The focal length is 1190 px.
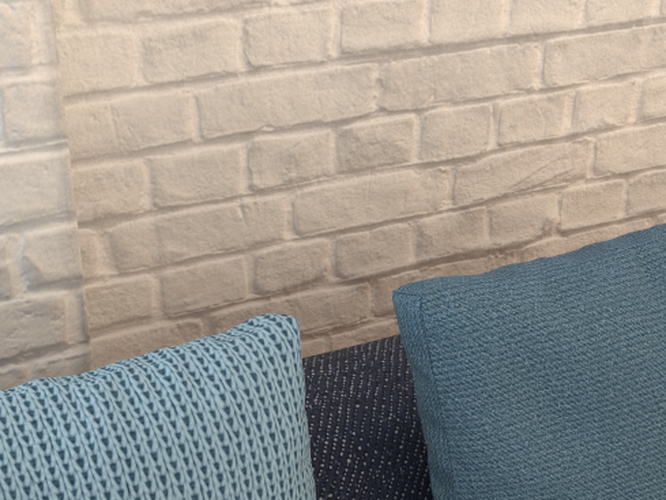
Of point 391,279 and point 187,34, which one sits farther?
point 391,279

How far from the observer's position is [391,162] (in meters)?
1.67

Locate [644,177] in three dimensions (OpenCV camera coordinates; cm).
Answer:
(48, -10, 192)

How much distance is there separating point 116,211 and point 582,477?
665mm

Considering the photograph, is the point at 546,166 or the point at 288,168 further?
the point at 546,166

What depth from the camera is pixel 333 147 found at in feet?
5.31

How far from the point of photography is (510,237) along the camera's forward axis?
1.82 m

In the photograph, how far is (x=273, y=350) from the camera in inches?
41.3

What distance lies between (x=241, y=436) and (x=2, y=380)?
1.35 ft

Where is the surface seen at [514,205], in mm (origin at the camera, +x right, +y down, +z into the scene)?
(265, -61, 1807)

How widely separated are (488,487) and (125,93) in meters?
0.65

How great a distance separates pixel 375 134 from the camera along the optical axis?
5.40ft

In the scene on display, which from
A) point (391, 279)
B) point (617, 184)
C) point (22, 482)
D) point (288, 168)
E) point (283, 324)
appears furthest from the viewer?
point (617, 184)

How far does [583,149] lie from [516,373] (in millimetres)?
770

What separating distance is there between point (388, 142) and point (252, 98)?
22cm

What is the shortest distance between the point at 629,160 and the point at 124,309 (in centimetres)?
82

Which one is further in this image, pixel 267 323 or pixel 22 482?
pixel 267 323

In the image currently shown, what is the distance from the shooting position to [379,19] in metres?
1.59

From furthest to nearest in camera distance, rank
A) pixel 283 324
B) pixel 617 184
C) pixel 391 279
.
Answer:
pixel 617 184
pixel 391 279
pixel 283 324

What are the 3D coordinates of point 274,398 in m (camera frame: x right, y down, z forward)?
(-0.05, 0.13, 1.03)

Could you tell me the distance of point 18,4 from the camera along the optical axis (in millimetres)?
1185

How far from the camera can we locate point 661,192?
195cm

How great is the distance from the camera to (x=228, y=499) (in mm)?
977
